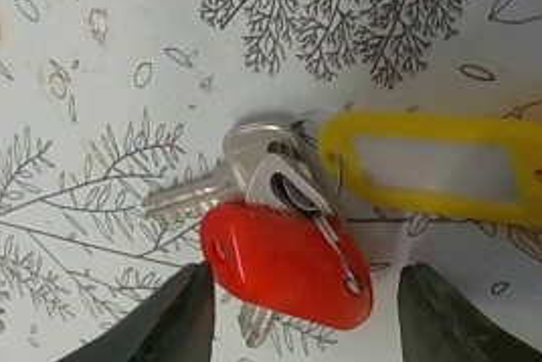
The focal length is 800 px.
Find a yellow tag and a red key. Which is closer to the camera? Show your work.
Yellow tag: at (510, 170), depth ≈ 13.0 cm
Red key: at (272, 259), depth ≈ 15.3 cm
Depths: 13.0 < 15.3
Closer to the camera: yellow tag
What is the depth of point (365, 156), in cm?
14.2
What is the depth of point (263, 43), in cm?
15.3
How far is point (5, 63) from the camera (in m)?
0.201
